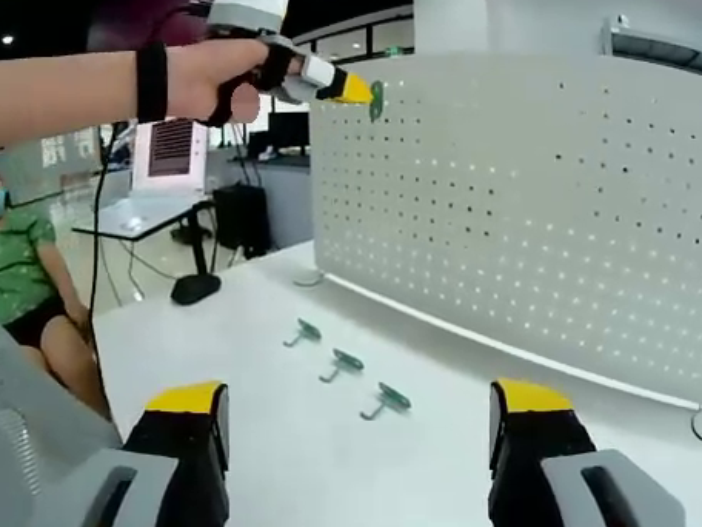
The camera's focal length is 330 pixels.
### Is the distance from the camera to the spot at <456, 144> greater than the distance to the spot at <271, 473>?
Yes

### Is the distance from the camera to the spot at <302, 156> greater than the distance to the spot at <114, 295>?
Yes

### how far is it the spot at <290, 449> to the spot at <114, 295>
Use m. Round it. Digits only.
2.37

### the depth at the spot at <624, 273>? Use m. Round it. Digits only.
0.26

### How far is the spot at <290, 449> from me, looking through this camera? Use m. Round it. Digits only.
0.27

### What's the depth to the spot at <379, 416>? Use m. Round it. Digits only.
0.31

